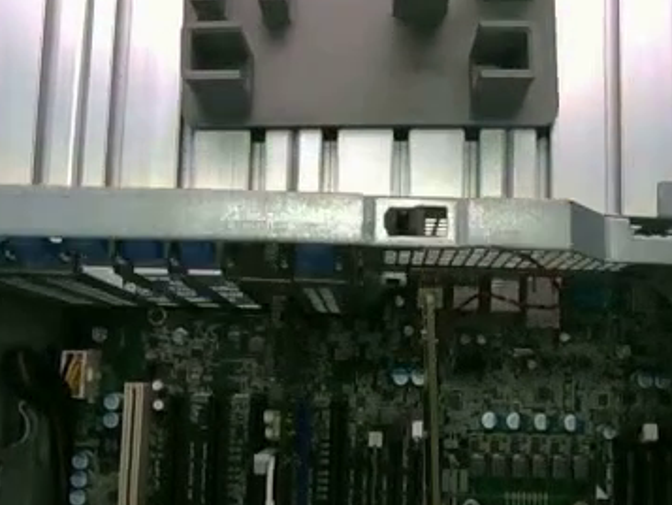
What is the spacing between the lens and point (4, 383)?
1.086 ft

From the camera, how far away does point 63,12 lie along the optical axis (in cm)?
44.7

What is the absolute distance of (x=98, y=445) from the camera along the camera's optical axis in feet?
1.237

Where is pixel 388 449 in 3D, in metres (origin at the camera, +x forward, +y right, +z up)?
(0.367, 0.027, -0.099)

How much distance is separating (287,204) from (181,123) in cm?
20.9

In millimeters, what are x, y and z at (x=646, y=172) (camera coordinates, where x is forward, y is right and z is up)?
(409, 173, 45)

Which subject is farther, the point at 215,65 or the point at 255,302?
the point at 215,65

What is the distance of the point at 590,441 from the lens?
36.5 cm

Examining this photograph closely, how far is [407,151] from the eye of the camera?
1.380 ft

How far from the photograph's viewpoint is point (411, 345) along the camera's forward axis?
0.381 meters

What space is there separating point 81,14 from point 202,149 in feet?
0.347

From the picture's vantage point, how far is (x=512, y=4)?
427 mm

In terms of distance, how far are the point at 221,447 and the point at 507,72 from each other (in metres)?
0.238

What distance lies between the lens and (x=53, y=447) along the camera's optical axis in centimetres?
37.4

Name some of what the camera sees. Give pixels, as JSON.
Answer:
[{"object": "ram", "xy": [432, 430]}]

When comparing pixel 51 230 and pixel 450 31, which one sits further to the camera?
pixel 450 31

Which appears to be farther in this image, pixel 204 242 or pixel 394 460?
pixel 394 460

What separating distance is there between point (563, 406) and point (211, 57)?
25.8 centimetres
